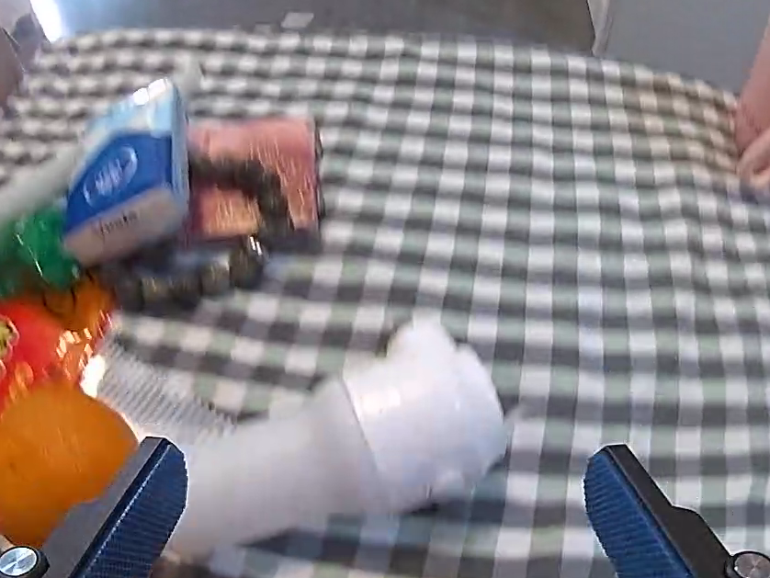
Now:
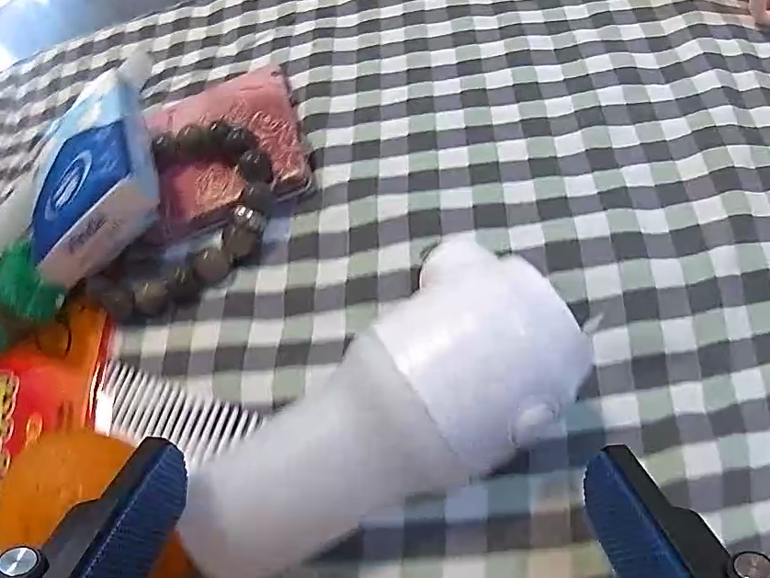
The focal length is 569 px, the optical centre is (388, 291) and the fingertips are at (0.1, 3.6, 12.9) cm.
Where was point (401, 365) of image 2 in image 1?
[358, 413]
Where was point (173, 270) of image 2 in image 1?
[180, 275]
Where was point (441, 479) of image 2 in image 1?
[367, 508]
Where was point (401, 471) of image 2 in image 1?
[338, 496]
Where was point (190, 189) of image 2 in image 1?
[212, 209]
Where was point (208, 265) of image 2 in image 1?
[213, 280]
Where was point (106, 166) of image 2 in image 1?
[147, 172]
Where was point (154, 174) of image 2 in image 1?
[187, 191]
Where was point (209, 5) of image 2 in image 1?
[266, 39]
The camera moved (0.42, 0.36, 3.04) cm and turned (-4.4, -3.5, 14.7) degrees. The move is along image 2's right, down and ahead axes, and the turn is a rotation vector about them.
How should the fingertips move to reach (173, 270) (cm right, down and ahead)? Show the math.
Same point in image 1: (180, 275)
Lens distortion: small
With the camera's turn undone = (180, 275) rotated by (4.4, 3.5, -14.7) degrees = (215, 280)
Disparity in x = 215 - 173 = 42 px
Pixels from centre = 215 - 388 = -173 px
Depth = (focal length * move right - pixels from centre * move ahead) / disparity = (569 * 0.42 - (-173) * 3.04) / 42 = (238.98 - (-525.92)) / 42 = 764.9 / 42 = 18.2 cm
Right of the camera: about -7.2 cm
Down from the camera: about -0.7 cm
Offset = (right, down, depth) - fingertips = (-7.2, -0.7, 18.2) - (0.1, 3.6, 12.9) = (-7.3, -4.3, 5.3) cm
Is that point where the fingertips would close? no
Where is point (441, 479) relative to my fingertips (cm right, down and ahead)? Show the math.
Same point in image 1: (367, 508)
Lens distortion: too large to triangulate
Estimated depth: about 11.2 cm
Right of the camera = (x - centre x) * depth / focal length = (441 - 388) * 11.2 / 569 = 1.0 cm
Down from the camera = (y - centre y) * depth / focal length = (479 - 291) * 11.2 / 569 = 3.7 cm
Offset = (right, down, depth) - fingertips = (1.0, 3.7, 11.2) - (0.1, 3.6, 12.9) = (0.9, 0.1, -1.7) cm
Is that point where the fingertips would close? yes
